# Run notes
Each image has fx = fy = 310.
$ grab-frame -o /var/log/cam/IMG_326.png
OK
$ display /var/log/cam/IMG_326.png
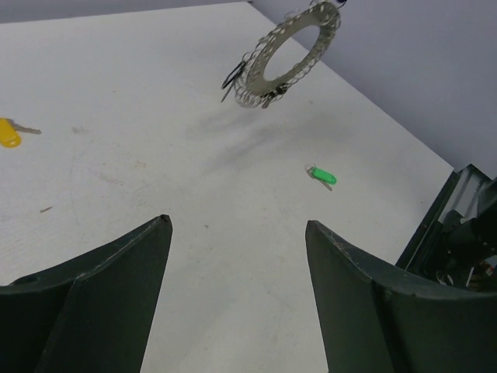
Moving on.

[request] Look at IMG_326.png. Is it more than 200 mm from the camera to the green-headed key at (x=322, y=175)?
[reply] yep
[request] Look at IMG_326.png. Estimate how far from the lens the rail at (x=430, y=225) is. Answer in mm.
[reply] 549
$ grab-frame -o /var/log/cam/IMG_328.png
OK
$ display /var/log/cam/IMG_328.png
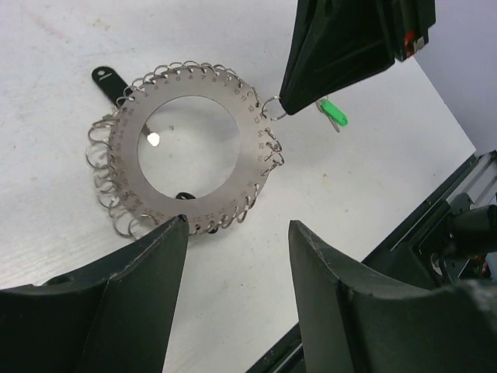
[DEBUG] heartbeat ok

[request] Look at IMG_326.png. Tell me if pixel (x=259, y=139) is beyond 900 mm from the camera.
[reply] nope
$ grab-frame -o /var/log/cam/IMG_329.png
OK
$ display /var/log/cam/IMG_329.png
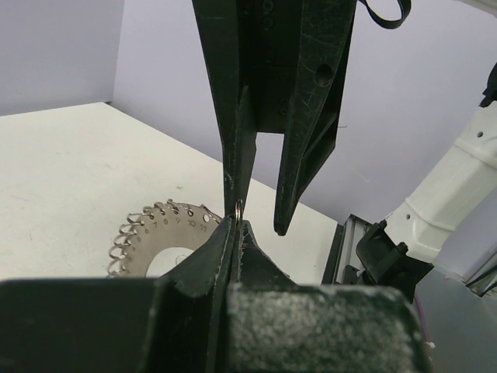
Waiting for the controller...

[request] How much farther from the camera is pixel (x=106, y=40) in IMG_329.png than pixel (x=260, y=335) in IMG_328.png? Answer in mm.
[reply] 511
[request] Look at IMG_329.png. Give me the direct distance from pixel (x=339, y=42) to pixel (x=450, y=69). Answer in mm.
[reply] 572
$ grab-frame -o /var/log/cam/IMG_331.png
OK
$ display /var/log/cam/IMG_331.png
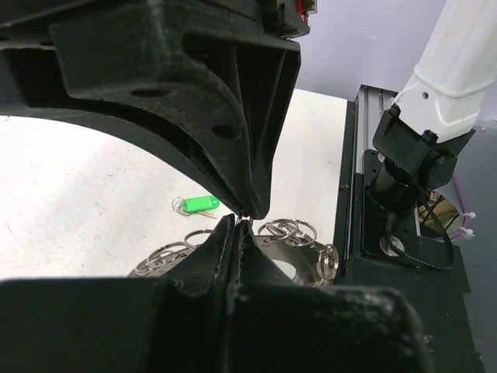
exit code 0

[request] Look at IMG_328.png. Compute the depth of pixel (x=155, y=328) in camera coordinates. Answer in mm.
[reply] 103
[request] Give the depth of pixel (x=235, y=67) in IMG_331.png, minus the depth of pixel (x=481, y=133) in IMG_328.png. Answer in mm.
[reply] -550
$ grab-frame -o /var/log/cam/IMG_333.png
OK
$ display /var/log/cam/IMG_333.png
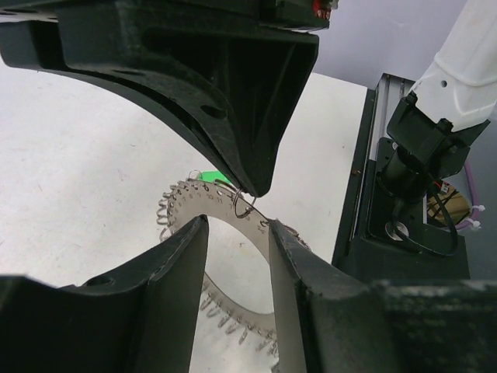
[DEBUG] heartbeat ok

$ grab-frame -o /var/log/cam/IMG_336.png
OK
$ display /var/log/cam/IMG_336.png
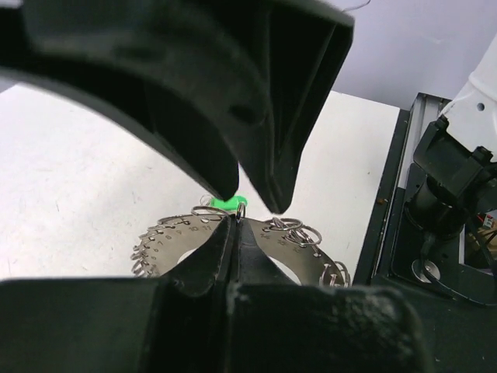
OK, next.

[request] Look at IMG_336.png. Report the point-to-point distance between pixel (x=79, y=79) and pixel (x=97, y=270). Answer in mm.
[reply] 319
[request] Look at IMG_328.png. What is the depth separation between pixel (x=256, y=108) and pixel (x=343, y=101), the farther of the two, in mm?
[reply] 202
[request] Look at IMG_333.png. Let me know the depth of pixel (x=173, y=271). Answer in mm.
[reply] 87
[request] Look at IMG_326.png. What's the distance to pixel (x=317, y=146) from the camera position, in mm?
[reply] 573
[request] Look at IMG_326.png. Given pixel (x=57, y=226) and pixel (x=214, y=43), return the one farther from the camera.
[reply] pixel (x=214, y=43)
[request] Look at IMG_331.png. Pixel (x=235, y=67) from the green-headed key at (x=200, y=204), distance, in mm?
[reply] 329
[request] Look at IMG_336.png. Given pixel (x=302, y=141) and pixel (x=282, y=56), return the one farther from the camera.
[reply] pixel (x=302, y=141)
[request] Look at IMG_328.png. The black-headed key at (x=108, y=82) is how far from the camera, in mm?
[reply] 281
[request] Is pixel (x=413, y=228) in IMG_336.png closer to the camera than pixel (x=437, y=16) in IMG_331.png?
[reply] yep
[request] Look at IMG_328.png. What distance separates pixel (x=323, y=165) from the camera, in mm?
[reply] 377
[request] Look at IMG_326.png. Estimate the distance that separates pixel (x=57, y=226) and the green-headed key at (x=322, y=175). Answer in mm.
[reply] 392
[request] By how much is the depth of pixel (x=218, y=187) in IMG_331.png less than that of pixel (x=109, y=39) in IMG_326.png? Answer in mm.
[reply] 431
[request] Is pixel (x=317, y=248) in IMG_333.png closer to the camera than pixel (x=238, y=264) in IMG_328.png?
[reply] nope
